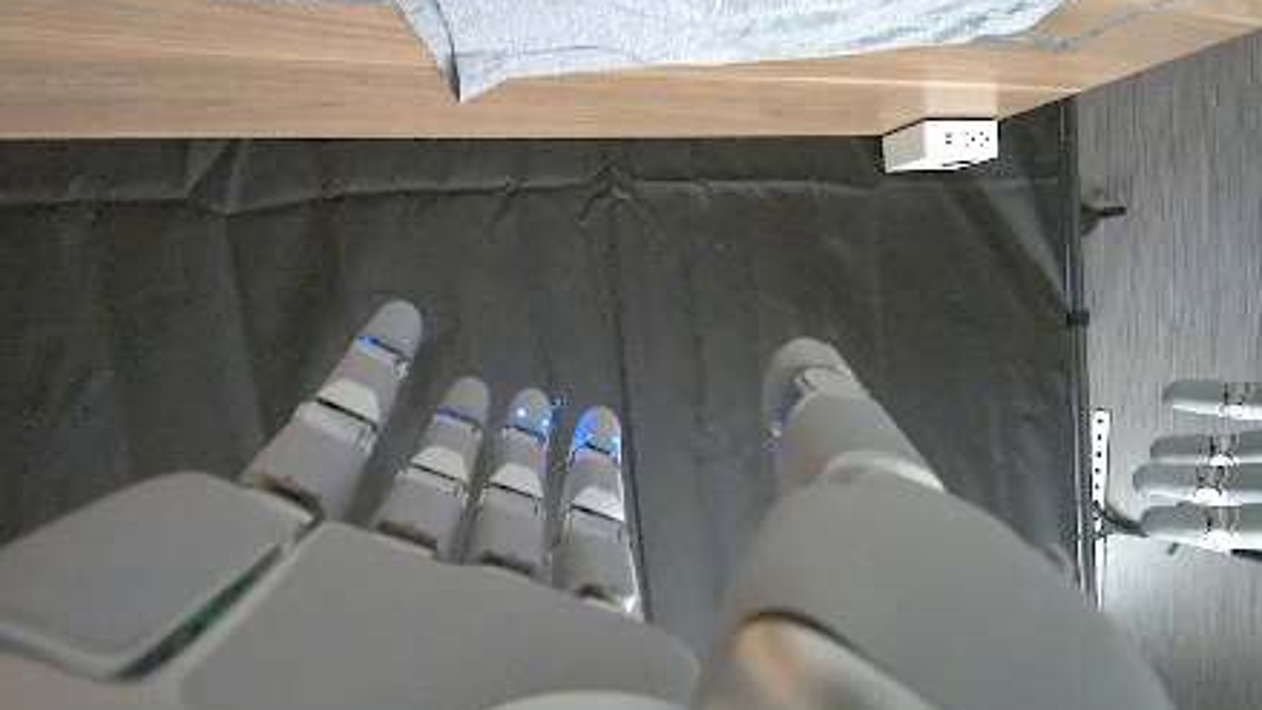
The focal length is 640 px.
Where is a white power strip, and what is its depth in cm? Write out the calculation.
Location: (935, 145)
Endpoints: (883, 146), (996, 146)
Apparent size = 996 - 883 = 113 px
True size ≈ 15.9 cm
Distance = focal length · true size / apparent size = 640 · 15.9 / 113 = 90.1 cm
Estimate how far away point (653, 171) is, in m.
0.758
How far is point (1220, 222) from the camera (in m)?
1.484
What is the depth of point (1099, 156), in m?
1.709
